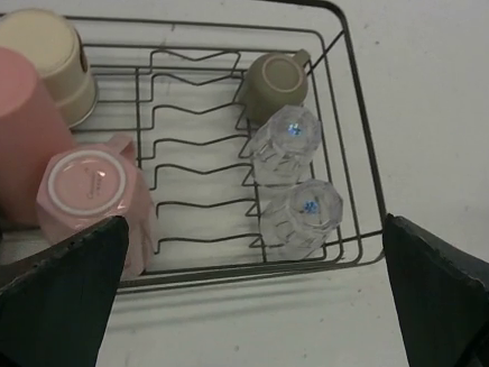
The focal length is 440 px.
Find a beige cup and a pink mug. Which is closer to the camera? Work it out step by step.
Beige cup: at (39, 35), depth: about 33.1 cm
Pink mug: at (92, 182), depth: about 27.8 cm
Compare the depths: 27.8 < 33.1
Closer: pink mug
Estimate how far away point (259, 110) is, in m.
0.423
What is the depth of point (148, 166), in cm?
43.2
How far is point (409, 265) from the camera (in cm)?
11.1
